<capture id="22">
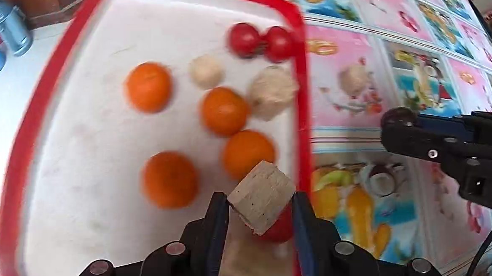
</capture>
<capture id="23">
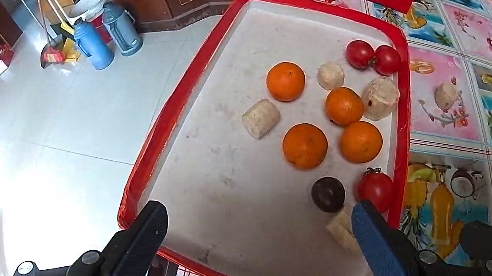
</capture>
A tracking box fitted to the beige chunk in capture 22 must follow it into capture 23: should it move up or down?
Up
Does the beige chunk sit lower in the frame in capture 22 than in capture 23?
Yes
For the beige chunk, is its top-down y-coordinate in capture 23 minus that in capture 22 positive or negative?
Negative
